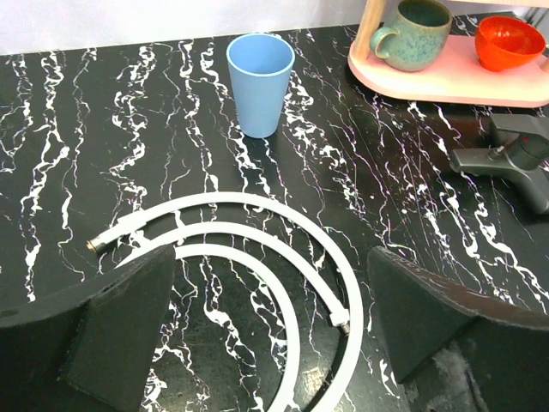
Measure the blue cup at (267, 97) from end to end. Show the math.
Actual size ~ 13.9 cm
Endpoints: (257, 33), (273, 132)
Apparent size = sqrt((273 - 257)**2 + (132 - 33)**2) = 100 px
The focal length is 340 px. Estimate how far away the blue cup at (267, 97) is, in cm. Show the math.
Depth = focal length * actual size / apparent size = 340 * 13.9 / 100 = 47.3 cm
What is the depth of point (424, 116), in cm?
57.4
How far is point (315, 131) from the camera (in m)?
0.538
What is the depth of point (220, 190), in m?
0.470
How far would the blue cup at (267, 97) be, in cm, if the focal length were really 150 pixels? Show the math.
Depth = focal length * actual size / apparent size = 150 * 13.9 / 100 = 20.9 cm
